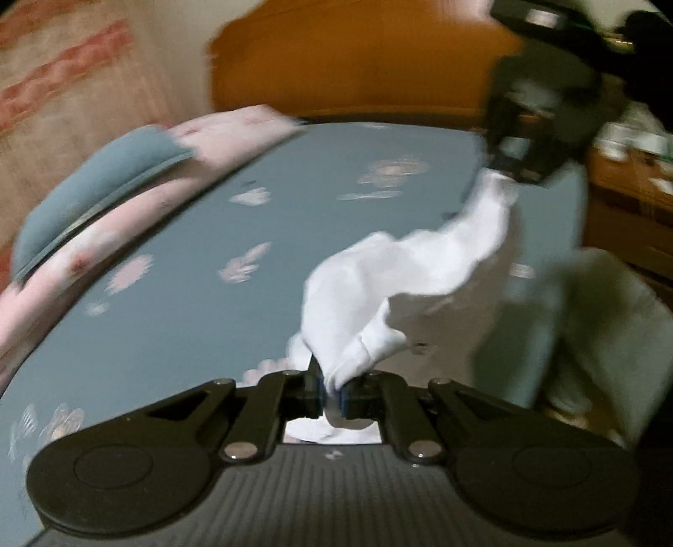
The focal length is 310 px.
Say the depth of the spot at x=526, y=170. around 20.5 cm
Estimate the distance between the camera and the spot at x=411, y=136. around 85.5 cm
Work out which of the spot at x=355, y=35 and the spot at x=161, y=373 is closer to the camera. the spot at x=161, y=373
